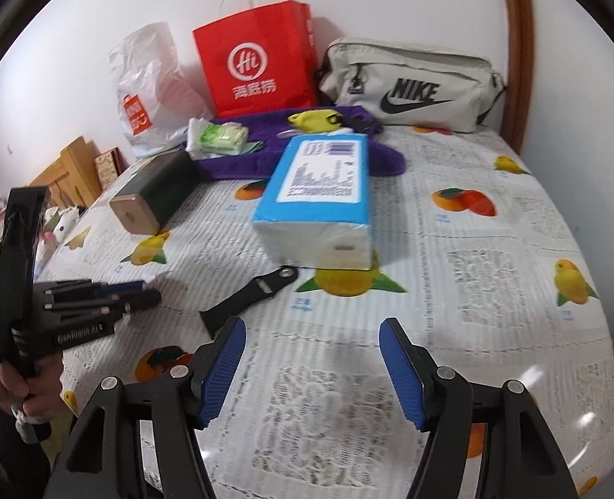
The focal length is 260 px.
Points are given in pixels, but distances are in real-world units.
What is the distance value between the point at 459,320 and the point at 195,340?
0.210 m

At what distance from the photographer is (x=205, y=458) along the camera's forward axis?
11.6 cm

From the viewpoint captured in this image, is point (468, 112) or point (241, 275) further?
point (468, 112)

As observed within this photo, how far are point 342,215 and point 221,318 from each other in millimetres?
126

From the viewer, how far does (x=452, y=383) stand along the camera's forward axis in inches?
2.53

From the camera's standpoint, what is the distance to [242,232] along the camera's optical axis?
27.3 cm

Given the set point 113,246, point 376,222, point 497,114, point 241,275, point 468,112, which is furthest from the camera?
point 497,114

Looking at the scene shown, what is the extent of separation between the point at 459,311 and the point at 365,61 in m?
0.447

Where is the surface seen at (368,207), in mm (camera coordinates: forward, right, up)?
(186, 46, 32)

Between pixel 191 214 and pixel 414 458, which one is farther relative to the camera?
pixel 191 214

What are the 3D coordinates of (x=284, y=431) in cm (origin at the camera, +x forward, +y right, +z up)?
(12.9, -1.5, -11.3)

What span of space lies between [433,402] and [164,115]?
0.624m

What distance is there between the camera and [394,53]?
1.145 feet

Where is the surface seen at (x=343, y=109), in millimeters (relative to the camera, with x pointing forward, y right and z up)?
(430, 68, 268)

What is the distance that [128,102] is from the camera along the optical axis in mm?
404

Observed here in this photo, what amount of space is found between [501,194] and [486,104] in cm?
28.0

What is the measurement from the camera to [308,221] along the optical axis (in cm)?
18.1

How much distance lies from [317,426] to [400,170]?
0.972 ft

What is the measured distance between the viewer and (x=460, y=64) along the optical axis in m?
0.326

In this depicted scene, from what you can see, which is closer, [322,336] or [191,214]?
[322,336]

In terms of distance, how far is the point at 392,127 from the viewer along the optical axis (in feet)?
1.400

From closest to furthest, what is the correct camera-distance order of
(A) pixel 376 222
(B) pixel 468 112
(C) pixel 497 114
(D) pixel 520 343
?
1. (D) pixel 520 343
2. (A) pixel 376 222
3. (B) pixel 468 112
4. (C) pixel 497 114

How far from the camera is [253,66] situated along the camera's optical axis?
410 millimetres
